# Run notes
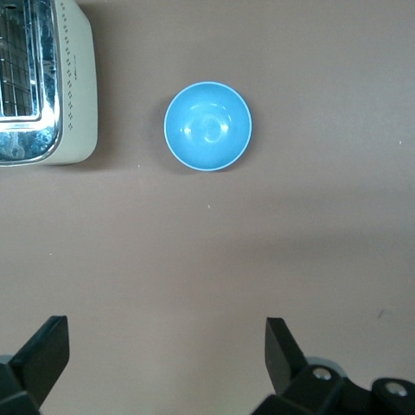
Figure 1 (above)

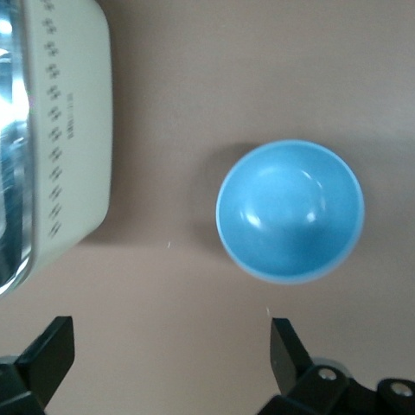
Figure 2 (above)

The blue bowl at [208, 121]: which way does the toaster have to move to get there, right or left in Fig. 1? Right
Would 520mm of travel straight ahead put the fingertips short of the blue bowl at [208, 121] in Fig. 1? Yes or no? No
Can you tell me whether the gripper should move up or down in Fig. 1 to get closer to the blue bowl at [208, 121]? Up
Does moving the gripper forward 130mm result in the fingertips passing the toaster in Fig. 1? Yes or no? No
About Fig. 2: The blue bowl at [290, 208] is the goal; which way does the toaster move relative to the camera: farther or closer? Farther
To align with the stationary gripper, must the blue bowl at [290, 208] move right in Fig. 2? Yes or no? No
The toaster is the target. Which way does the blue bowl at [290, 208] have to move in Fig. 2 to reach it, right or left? Left
